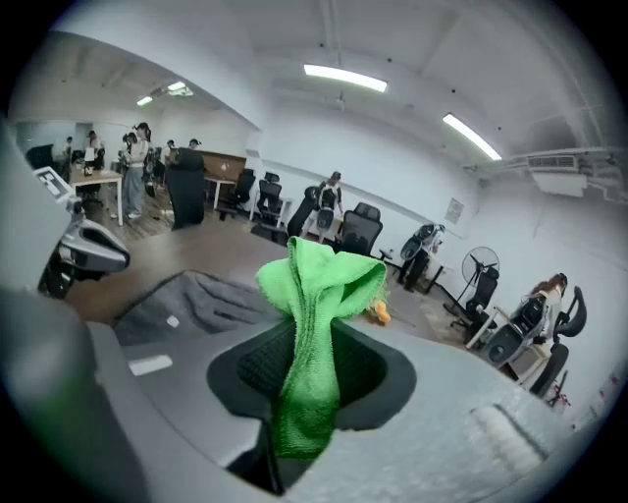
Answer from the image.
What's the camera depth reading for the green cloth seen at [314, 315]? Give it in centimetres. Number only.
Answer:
9
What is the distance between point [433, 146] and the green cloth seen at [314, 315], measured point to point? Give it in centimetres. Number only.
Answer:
409
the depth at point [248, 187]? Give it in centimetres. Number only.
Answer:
313
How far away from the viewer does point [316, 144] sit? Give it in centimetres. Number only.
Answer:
285
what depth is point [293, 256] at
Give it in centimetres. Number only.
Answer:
11
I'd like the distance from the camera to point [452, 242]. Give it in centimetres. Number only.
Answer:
286
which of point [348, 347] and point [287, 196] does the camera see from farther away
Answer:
point [287, 196]
